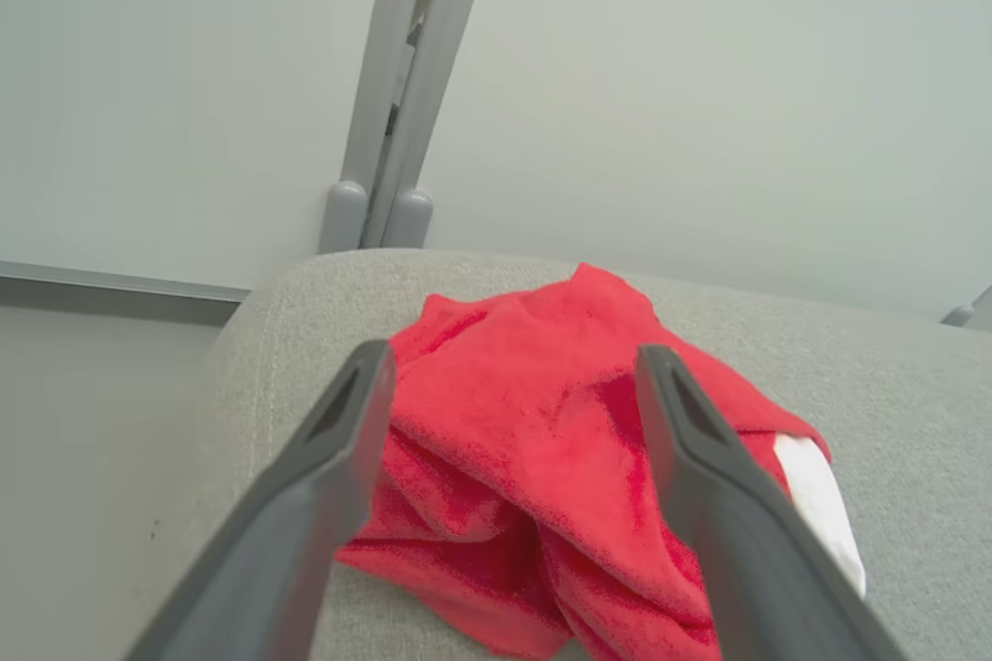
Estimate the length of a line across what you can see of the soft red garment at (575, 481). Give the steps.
Real size ~ 12.8 cm
Endpoints: (516, 655), (640, 294)
Size in the image = sqrt((640 - 516)**2 + (655 - 294)**2) = 382 px
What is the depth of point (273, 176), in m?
0.607
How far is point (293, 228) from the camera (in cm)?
65.2
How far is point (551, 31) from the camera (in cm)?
57.1
